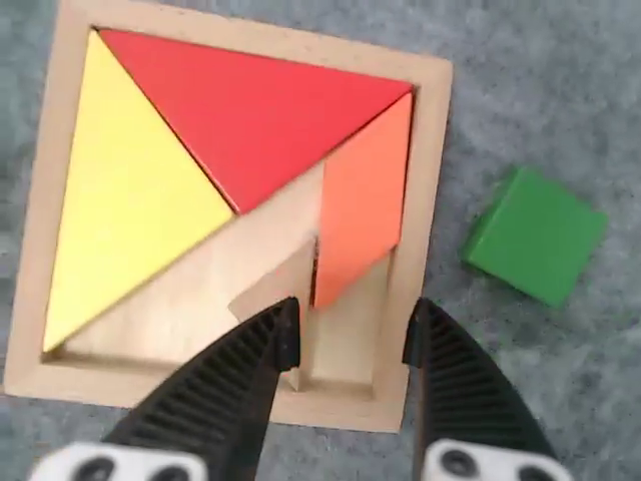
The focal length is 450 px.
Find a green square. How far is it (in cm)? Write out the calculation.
Location: (534, 234)
Endpoints: (487, 207), (585, 265)
Apparent size = sqrt((585 - 487)**2 + (265 - 207)**2) = 114 px
Real size ~ 3.8 cm
Distance from the camera = focal length * real size / apparent size = 450 * 3.8 / 114 = 15.0 cm
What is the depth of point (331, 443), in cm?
15.2
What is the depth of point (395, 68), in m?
0.147
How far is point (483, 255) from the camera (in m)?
0.149
